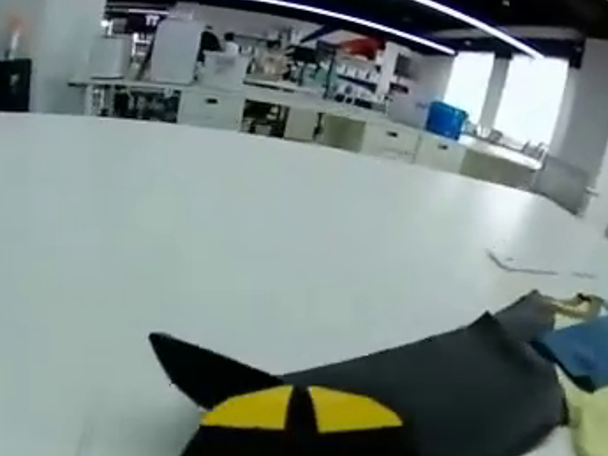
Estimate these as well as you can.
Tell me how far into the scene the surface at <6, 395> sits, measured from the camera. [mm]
148
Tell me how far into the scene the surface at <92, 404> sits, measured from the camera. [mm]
168
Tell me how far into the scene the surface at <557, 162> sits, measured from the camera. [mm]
2575
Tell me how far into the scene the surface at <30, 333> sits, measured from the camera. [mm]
197
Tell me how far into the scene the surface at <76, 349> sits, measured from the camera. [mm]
200
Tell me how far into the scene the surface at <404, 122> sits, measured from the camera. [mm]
2935
